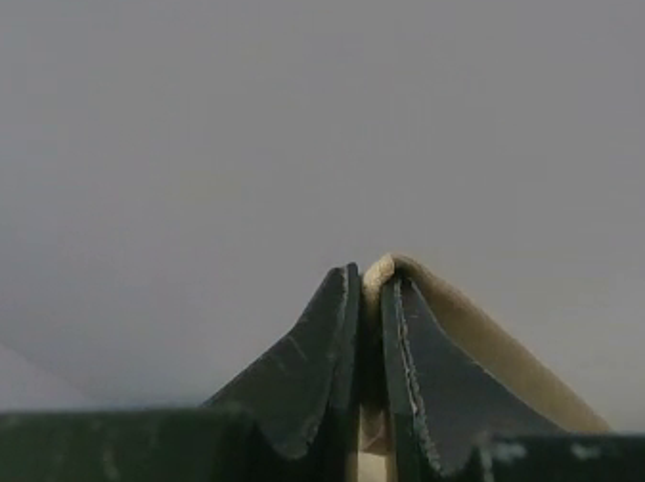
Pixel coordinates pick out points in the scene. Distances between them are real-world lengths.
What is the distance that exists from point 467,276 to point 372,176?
0.351 feet

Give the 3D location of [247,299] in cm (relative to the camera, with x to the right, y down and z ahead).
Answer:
(-6.3, 4.9, 65.5)

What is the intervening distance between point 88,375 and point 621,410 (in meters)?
0.630

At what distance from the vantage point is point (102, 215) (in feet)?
2.059

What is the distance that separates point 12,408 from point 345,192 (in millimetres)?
644

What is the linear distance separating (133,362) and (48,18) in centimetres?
47.6

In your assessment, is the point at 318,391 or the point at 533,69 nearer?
the point at 318,391

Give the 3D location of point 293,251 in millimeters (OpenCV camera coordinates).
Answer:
(-21, 7, 570)

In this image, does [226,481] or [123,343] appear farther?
[123,343]

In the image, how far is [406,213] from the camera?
489mm

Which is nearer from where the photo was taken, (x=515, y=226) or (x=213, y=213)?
(x=515, y=226)

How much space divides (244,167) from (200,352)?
321mm

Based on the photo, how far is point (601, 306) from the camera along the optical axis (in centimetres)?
50.4

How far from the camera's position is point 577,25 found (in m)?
0.345

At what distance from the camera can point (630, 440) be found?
3.3cm

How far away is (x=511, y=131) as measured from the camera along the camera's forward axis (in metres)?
0.406

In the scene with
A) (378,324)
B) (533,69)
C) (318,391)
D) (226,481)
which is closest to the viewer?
(226,481)

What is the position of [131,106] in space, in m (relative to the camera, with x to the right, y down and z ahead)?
(-0.129, -0.091, 0.513)

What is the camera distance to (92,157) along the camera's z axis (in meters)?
0.573

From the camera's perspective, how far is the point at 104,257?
683 mm

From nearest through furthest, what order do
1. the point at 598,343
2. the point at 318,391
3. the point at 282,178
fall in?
the point at 318,391 < the point at 282,178 < the point at 598,343

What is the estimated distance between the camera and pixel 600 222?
43.9 centimetres

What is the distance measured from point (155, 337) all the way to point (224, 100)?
1.241ft
